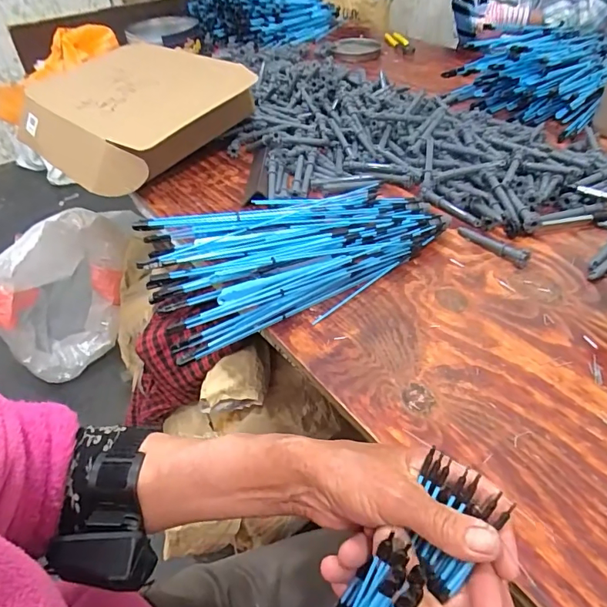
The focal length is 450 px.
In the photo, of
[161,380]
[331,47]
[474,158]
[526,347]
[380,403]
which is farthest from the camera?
[331,47]

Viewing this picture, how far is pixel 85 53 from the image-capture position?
105.6 centimetres

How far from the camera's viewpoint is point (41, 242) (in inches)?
52.32

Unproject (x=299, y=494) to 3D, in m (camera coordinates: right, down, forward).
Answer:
(-0.003, 0.128, 0.304)

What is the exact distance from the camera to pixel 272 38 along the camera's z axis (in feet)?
4.659

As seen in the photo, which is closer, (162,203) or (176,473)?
(176,473)

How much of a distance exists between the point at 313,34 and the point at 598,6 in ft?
2.758

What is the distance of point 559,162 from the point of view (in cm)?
67.5

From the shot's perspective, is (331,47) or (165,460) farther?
(331,47)

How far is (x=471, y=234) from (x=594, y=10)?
1018mm

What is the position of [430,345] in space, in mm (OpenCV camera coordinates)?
(129, 42, 457)

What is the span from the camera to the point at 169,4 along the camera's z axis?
139.7cm

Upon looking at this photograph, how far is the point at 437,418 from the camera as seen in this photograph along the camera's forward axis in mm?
395

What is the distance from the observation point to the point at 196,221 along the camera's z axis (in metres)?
0.553

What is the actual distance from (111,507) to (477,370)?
33.1cm

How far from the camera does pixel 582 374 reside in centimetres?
42.2

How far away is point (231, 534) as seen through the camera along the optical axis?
84.0 cm

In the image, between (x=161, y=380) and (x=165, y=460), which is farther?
(x=161, y=380)

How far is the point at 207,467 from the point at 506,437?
24.4 centimetres

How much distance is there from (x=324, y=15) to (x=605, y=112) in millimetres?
1118

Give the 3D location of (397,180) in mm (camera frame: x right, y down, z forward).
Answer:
(142, -186, 687)

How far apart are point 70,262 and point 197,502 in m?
1.248

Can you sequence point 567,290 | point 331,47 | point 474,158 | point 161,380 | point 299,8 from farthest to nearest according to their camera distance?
point 299,8 > point 331,47 > point 161,380 > point 474,158 > point 567,290
